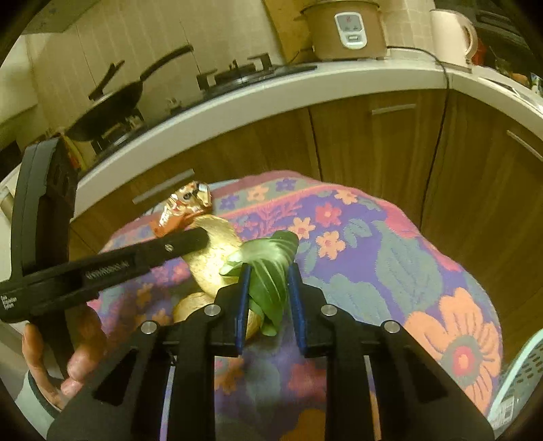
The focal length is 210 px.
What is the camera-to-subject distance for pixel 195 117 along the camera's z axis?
285mm

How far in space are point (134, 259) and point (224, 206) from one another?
0.570 ft

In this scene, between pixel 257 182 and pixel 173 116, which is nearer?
pixel 257 182

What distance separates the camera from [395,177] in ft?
1.596

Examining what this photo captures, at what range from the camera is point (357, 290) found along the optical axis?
5.58 inches

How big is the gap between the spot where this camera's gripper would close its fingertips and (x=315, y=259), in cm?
5.8

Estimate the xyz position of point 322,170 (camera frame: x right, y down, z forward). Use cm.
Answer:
(11.0, -10.7, 42.6)

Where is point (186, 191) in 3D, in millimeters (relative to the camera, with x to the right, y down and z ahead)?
(-124, -42, 286)

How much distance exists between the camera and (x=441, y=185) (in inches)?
20.80

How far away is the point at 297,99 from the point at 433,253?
0.981ft

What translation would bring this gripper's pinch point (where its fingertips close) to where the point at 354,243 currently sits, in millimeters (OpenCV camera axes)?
(71, -17, 41)

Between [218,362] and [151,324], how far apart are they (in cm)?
9.6

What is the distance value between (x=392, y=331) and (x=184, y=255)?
0.155 metres

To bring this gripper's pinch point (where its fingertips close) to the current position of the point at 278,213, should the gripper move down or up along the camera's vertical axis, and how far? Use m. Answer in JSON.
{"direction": "up", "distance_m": 0.044}

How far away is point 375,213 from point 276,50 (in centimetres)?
86.0

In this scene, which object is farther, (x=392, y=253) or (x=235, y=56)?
(x=235, y=56)

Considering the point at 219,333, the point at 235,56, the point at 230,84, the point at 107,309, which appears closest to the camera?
the point at 219,333

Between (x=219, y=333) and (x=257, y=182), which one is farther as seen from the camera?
(x=257, y=182)

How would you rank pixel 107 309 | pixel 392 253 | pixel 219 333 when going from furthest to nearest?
pixel 107 309
pixel 392 253
pixel 219 333

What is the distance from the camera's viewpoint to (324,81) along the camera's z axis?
0.289 meters

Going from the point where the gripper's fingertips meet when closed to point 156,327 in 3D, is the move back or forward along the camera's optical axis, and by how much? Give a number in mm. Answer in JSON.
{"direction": "back", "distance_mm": 64}

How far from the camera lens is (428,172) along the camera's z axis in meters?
0.494

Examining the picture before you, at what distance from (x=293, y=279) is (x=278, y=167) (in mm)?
324

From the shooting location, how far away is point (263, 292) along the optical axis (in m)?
0.113

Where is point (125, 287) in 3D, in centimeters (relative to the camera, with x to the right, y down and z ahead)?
(-19.4, 9.0, 21.9)

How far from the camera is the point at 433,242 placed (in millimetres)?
665

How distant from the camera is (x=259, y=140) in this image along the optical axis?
0.352 metres
